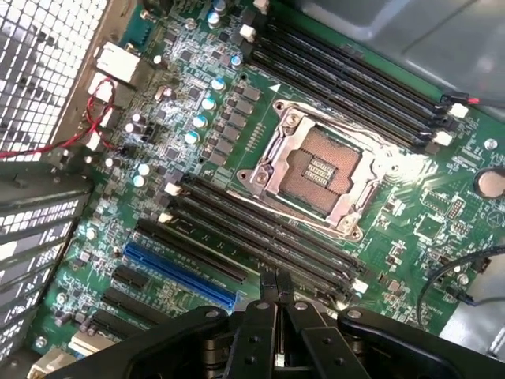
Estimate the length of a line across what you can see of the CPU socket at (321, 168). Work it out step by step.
Real size ≈ 8.3 cm
Edges: (268, 145), (374, 192)
Size in pixels = √((374 − 268)² + (192 − 145)²) = 116 px
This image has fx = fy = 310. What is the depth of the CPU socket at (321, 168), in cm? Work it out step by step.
Depth = focal length × real size ÷ size in pixels = 310 × 8.3 ÷ 116 = 22.2 cm
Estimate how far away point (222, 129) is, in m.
0.224
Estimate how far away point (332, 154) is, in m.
0.222
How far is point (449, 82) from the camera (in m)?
0.205
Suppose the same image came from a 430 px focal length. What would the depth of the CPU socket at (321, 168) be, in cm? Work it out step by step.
Depth = focal length × real size ÷ size in pixels = 430 × 8.3 ÷ 116 = 30.8 cm
